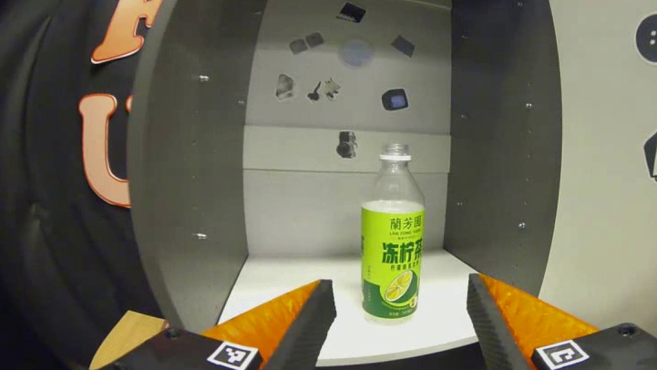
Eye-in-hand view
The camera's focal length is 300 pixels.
Q1. How far is the point at (361, 75) from me, looking through this camera?
A1. 452 mm

Q2. From where this photo was taken, how far away is the point at (395, 203)?
A2. 266 mm

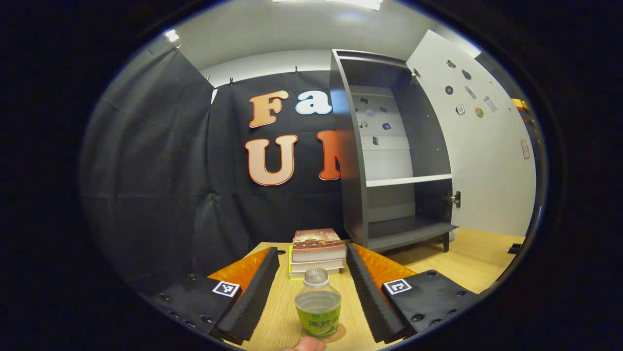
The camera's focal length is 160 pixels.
Q3. How far is the point at (284, 103) from me, looking through this camera?
A3. 875 mm

Q4. From where this photo was taken, how far away is the point at (375, 103)?
A4. 701 mm

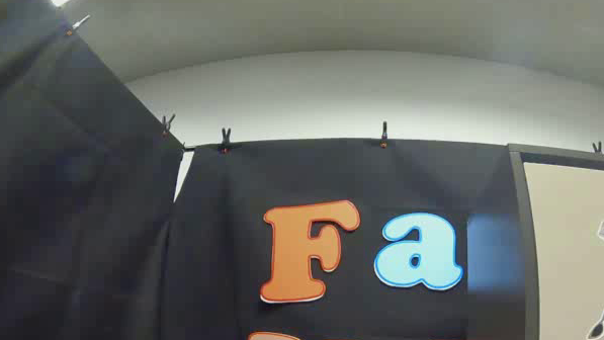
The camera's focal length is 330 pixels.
Q5. How far is the point at (428, 173) from me, looking through this camera?
A5. 871 mm

Q6. From where this photo was taken, how far away is the point at (205, 200)?
A6. 984 mm

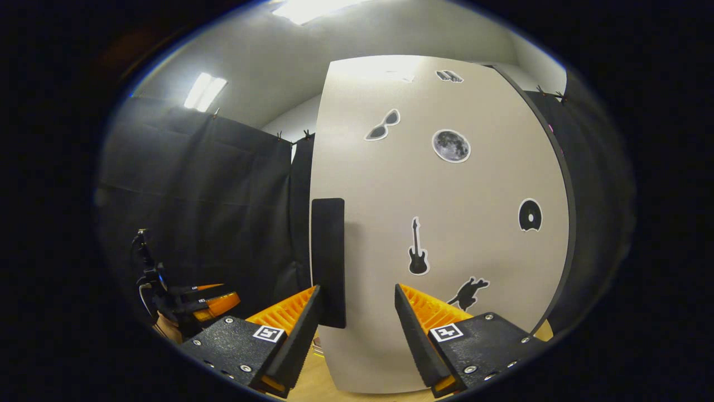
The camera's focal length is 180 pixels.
Q7. How far is the point at (447, 317) from me, looking through this camera?
A7. 79 mm

Q8. From where this photo was taken, how far away is the point at (445, 327)?
A8. 63 mm

